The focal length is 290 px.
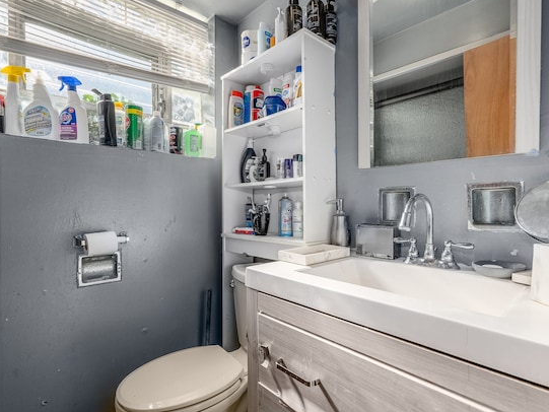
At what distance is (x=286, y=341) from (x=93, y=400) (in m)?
1.06

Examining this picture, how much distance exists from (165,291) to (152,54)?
124cm

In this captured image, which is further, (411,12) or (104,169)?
(104,169)

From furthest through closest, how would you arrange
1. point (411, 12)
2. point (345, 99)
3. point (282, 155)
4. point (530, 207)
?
point (282, 155)
point (345, 99)
point (411, 12)
point (530, 207)

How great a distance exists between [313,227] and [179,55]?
1.24 metres

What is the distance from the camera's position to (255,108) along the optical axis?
148 centimetres

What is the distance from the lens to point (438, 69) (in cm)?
95

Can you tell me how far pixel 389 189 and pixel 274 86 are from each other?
760 mm

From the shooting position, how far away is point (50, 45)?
1318mm

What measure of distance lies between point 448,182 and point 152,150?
1282mm

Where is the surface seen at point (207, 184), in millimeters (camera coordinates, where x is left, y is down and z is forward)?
(361, -119, 1616)

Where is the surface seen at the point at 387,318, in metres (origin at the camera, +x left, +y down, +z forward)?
(-0.23, 0.22, 0.57)

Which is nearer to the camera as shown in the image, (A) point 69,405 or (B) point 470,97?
(B) point 470,97

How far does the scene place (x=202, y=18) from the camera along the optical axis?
1.72 m

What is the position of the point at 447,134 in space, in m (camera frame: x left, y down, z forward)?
(-0.57, -0.24, 0.93)

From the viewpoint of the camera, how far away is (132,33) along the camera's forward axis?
152 cm

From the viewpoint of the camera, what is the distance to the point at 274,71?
1413 millimetres

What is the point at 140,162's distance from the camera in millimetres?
1409

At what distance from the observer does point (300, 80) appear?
120cm

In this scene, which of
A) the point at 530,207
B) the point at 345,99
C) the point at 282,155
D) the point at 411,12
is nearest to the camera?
the point at 530,207

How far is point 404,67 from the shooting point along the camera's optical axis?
1044 mm

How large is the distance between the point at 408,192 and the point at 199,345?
1.32 m

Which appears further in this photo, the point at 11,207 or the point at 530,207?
the point at 11,207
